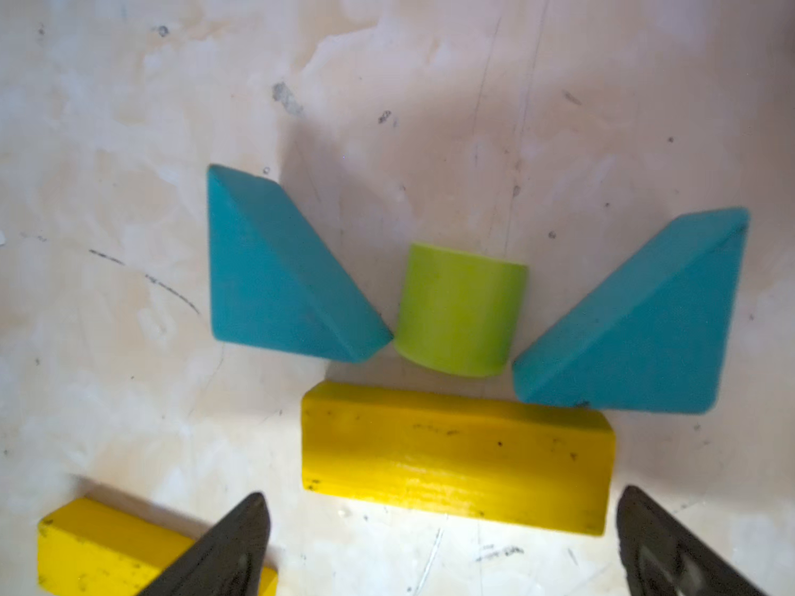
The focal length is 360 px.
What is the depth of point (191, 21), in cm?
11.1
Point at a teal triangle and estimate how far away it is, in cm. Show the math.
Location: (287, 299)
Opposite edges: (212, 321), (320, 238)
Size in pixels = √((320 - 212)² + (321 - 238)²) = 136 px
Actual size ≈ 3.5 cm
Depth = focal length × actual size / size in pixels = 360 × 3.5 / 136 = 9.3 cm
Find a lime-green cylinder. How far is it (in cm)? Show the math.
Location: (460, 304)
Opposite edges: (401, 301), (516, 325)
Size in pixels = √((516 - 401)² + (325 - 301)²) = 117 px
Actual size ≈ 3.3 cm
Depth = focal length × actual size / size in pixels = 360 × 3.3 / 117 = 10.2 cm
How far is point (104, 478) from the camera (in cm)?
14.4
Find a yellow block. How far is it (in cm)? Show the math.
Location: (503, 461)
Opposite edges: (302, 434), (610, 474)
Size in pixels = √((610 - 302)² + (474 - 434)²) = 311 px
Actual size ≈ 8.8 cm
Depth = focal length × actual size / size in pixels = 360 × 8.8 / 311 = 10.2 cm
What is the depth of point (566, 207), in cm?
10.1
